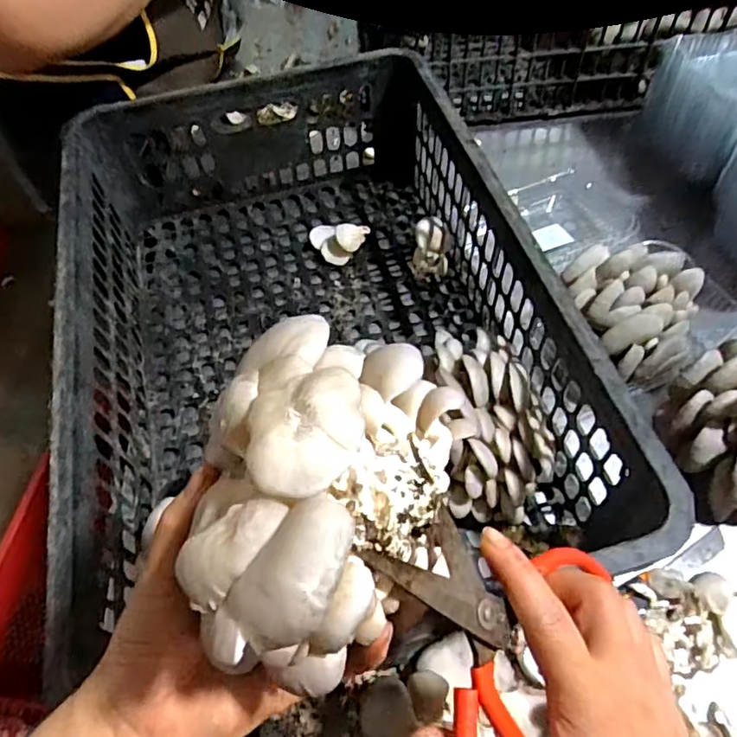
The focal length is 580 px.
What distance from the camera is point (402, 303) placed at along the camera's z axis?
2.185 ft

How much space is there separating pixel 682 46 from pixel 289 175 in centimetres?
52.5

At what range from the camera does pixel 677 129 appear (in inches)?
28.38

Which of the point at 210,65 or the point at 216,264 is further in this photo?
the point at 210,65

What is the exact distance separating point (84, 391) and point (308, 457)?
0.330m

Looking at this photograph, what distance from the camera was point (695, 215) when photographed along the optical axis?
718 millimetres

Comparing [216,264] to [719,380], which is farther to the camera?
[216,264]

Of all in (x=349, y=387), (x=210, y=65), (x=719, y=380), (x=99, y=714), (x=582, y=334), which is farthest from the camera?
(x=210, y=65)

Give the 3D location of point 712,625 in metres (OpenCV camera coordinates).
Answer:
(0.272, 0.204, 0.458)

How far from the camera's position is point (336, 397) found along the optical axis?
0.199m

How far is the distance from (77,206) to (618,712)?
579 mm

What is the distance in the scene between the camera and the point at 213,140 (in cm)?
69.8

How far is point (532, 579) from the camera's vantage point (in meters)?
0.245

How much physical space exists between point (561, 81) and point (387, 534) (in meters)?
0.808

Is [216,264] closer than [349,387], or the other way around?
[349,387]

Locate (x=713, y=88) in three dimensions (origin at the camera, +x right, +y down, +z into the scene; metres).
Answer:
(0.391, -0.317, 0.656)

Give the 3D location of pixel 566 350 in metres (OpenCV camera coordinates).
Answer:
(0.155, -0.014, 0.454)

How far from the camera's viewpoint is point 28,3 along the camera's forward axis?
1.817 ft

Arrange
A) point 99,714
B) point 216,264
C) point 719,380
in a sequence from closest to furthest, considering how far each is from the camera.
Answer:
1. point 99,714
2. point 719,380
3. point 216,264

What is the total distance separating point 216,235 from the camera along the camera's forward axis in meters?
0.740

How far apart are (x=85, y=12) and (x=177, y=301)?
0.305m

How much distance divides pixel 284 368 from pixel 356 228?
1.696ft

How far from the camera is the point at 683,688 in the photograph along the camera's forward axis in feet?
1.402
